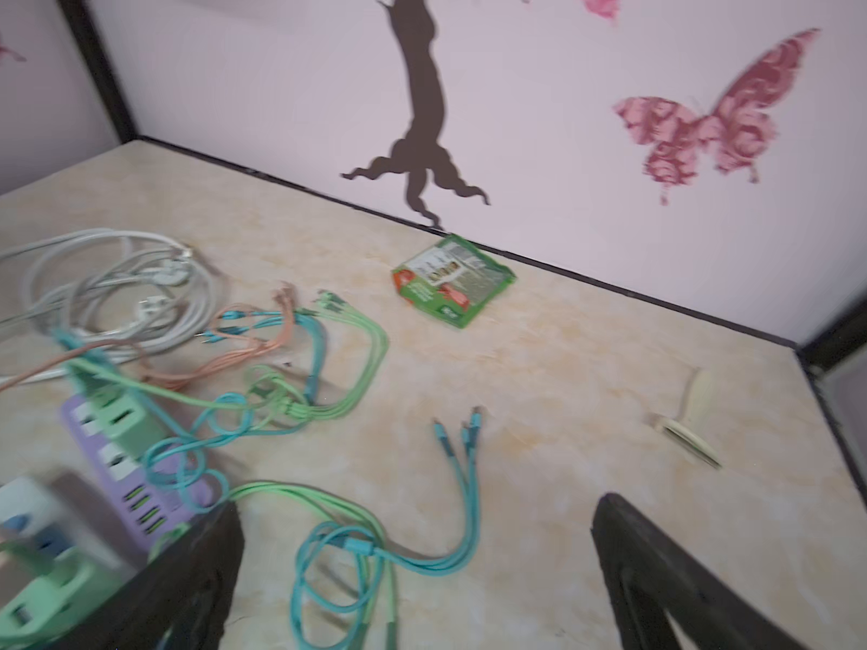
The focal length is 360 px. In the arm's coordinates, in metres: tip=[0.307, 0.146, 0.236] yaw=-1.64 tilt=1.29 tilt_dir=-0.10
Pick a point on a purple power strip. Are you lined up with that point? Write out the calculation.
Purple power strip: at (149, 508)
Spot straight below the gripper: (386, 646)
Offset right in the image ≈ -0.173 m
Offset up in the image ≈ 0.067 m
Image right, in the arm's axes = (cos(yaw), sin(yaw)) = (cos(-1.64), sin(-1.64)) = (-0.069, -0.998)
Image up, in the arm's axes = (-sin(yaw), cos(yaw)) = (0.998, -0.069)
Move = offset right × image right + offset up × image up = -0.173 × (-0.069, -0.998) + 0.067 × (0.998, -0.069) = (0.079, 0.168) m
Goal = tip + move = (0.307, 0.146) + (0.079, 0.168) = (0.386, 0.314) m
Distance to move = √(0.079² + 0.168²) = 0.186 m
Lined up (within 0.02 m)? 0.186 ≥ 0.02, so no
